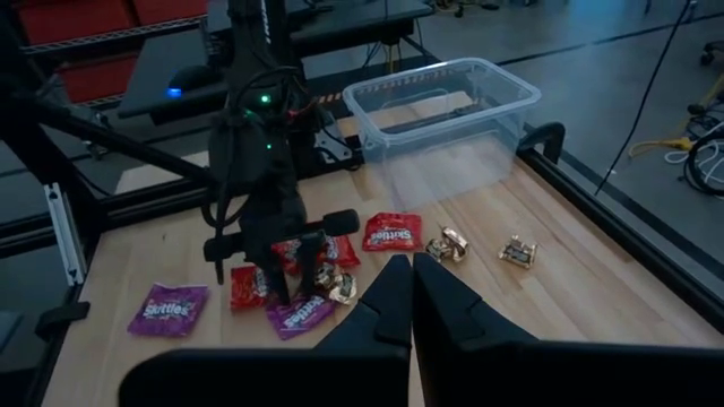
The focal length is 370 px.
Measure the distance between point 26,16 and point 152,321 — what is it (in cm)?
244.2

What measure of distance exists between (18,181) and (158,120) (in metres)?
2.192

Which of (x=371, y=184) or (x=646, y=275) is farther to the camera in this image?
(x=371, y=184)

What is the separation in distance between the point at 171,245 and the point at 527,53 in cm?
330.8

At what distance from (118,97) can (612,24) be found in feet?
13.653

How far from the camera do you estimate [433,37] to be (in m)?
3.549

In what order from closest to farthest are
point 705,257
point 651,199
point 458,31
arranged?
point 705,257 → point 651,199 → point 458,31

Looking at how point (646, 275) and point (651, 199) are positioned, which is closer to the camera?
point (646, 275)

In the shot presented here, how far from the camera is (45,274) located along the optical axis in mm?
564

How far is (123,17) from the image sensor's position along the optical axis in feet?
6.935

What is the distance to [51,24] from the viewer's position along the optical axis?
79.12 inches

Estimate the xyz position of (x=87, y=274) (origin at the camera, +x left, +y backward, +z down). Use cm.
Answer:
(41.2, -54.1, 10.4)

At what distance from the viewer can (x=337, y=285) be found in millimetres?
472

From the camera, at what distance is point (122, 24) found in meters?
2.129

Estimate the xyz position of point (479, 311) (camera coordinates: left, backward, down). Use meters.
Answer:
(-0.021, -0.069, 0.020)

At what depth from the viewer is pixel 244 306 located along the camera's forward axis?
1.527 ft

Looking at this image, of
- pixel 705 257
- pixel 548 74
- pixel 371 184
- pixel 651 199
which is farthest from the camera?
pixel 548 74

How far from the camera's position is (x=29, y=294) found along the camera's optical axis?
537mm

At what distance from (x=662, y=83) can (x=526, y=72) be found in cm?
89.8

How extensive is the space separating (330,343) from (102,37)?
273.7 centimetres

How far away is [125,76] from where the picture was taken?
225.0cm

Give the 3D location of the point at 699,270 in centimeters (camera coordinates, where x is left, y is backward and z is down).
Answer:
(-130.0, -141.0, 25.8)

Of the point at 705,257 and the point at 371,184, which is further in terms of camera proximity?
the point at 705,257
